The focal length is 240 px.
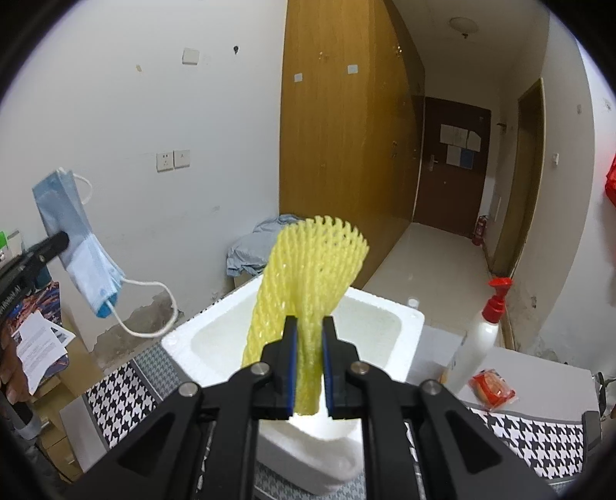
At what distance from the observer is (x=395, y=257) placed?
2.376 m

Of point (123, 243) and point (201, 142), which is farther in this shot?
point (201, 142)

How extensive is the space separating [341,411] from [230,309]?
0.568 feet

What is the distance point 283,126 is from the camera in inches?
53.37

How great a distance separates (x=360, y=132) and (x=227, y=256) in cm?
104.7

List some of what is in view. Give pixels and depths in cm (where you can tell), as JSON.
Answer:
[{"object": "white pump bottle", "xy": [477, 342], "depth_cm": 21.2}, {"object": "houndstooth tablecloth", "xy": [119, 396]}, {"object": "yellow foam mesh fruit sleeve", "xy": [308, 285]}, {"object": "box", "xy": [385, 331], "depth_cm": 22.2}]

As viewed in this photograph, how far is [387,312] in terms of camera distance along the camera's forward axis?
21.8 cm

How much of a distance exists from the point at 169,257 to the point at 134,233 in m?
0.230

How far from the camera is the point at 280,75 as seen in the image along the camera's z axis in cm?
117.5

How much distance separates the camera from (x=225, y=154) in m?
1.107

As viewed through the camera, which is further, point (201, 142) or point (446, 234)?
point (446, 234)

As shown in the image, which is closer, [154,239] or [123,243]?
[123,243]

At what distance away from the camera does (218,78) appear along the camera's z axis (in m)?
0.859

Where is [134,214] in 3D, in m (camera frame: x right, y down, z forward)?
(-0.744, -0.201, 0.797)

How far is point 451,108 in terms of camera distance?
244.9cm

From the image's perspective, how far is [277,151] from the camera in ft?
4.706

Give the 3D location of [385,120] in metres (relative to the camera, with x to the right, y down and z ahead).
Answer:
(0.527, -0.961, 1.336)

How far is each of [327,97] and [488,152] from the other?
114.07 inches
